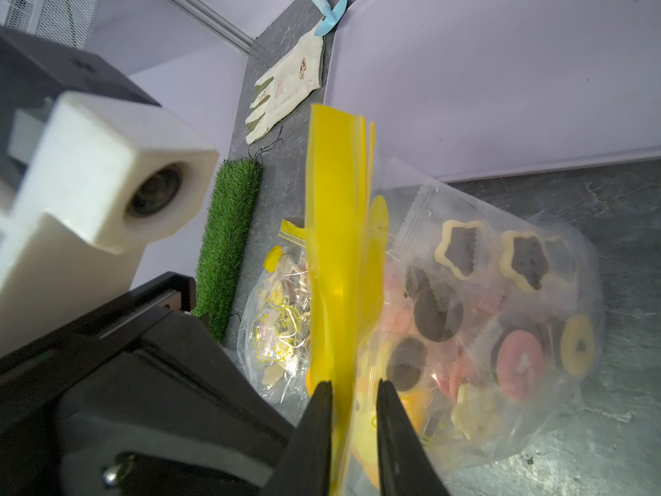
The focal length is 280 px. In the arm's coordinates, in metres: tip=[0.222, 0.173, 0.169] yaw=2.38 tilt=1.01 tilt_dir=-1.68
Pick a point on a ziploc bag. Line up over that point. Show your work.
Ziploc bag: pixel (273, 326)
Spot straight below the gripper: (352, 399)
Error right in the picture ≈ -0.251 m
Error up in the picture ≈ 0.022 m
Picture right, in the arm's axes = (cos(yaw), sin(yaw)) = (cos(2.38), sin(2.38)) = (-0.724, 0.690)
Picture up, in the arm's axes = (-sin(yaw), cos(yaw)) = (-0.690, -0.724)
Move = error right · picture right + error up · picture up = -0.251 · (-0.724, 0.690) + 0.022 · (-0.690, -0.724) = (0.167, -0.189) m
Goal = tip + move = (0.222, 0.173) + (0.167, -0.189) = (0.389, -0.016) m
Distance to move = √(0.167² + (-0.189)²) = 0.252 m
Lined up to begin with (within 0.02 m)? 0.252 ≥ 0.02, so no
